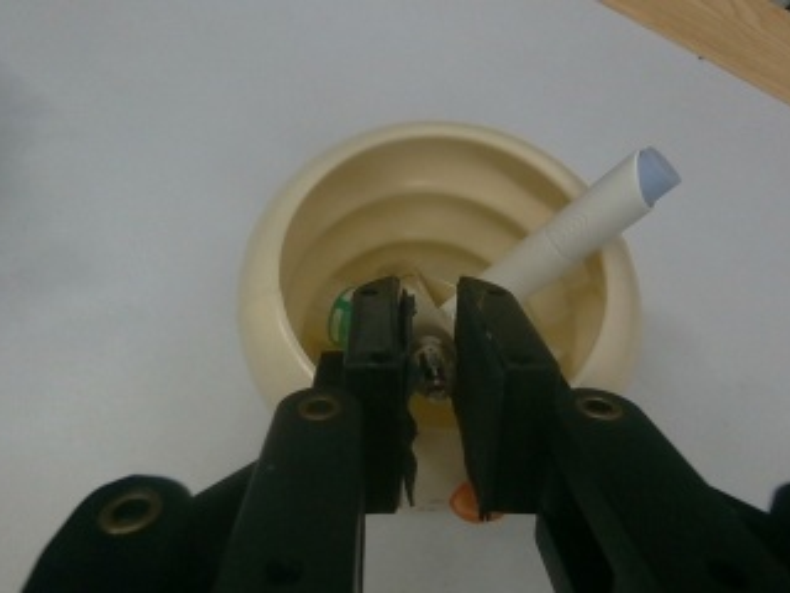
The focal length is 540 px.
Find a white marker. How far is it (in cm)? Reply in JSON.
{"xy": [620, 198], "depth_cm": 11.5}
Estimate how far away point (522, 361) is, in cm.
7.5
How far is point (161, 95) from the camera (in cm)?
27.9
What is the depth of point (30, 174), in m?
0.26
